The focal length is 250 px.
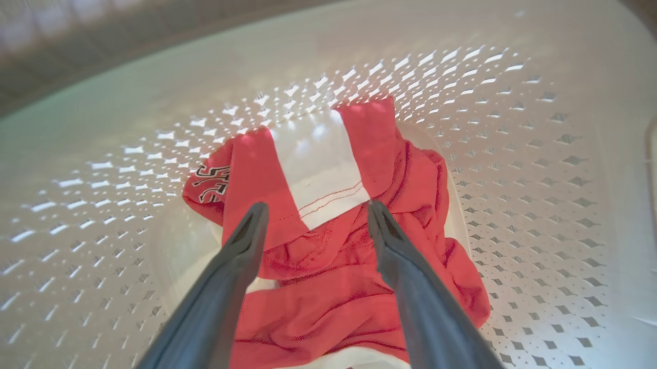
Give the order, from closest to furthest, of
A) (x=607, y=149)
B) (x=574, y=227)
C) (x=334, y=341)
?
(x=607, y=149)
(x=574, y=227)
(x=334, y=341)

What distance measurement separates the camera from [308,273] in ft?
0.586

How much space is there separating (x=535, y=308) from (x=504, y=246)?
1.77 inches

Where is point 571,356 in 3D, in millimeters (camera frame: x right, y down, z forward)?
(150, 111, 143)

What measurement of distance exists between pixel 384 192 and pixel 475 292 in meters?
0.096

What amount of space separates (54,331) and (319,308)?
0.465 feet

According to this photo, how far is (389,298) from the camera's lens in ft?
0.620

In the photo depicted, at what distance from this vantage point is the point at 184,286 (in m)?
0.192

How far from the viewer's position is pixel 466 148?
0.563 feet

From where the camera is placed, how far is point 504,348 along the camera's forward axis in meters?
0.175

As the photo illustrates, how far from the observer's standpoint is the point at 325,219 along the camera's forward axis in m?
0.172

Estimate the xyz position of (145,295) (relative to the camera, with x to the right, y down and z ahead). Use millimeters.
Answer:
(-127, 84, 172)

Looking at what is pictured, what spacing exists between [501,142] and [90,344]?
0.826 feet

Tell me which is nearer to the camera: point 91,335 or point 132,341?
point 91,335

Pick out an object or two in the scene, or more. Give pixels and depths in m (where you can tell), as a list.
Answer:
- clothing (317, 296): 0.180 m
- white band (317, 169)

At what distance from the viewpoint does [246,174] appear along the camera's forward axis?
0.498ft

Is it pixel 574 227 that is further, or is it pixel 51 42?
pixel 51 42

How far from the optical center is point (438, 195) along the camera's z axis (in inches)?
7.15
